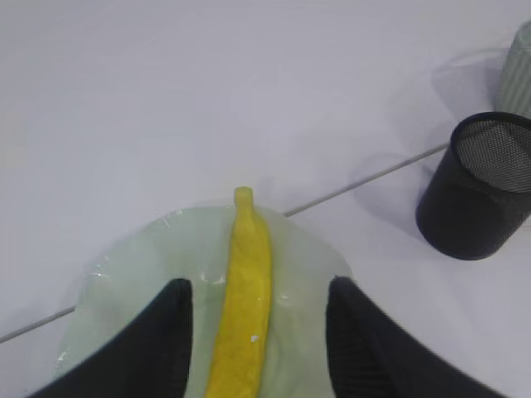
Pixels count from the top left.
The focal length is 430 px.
<question>is the robot's hand on the left or right of the pen holder @ column 483, row 187 in this shot? Format: JSON</question>
<answer>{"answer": "left"}</answer>
<question>To end up at the plate @ column 138, row 298, should the basket @ column 518, row 71 be nudged left or right? Format: JSON</question>
<answer>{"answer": "left"}</answer>
<question>Compared to the basket @ column 518, row 71, does the banana lie to the left or the right in this wrist-camera image? Format: JSON</question>
<answer>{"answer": "left"}</answer>
<question>From the basket @ column 518, row 71, which vertical direction in the image leads to the banana? Say up or down. Format: JSON</question>
<answer>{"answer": "down"}</answer>
<question>If the gripper moves 50cm forward, will its fingertips undershoot the pen holder @ column 483, row 187? Format: JSON</question>
<answer>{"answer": false}</answer>
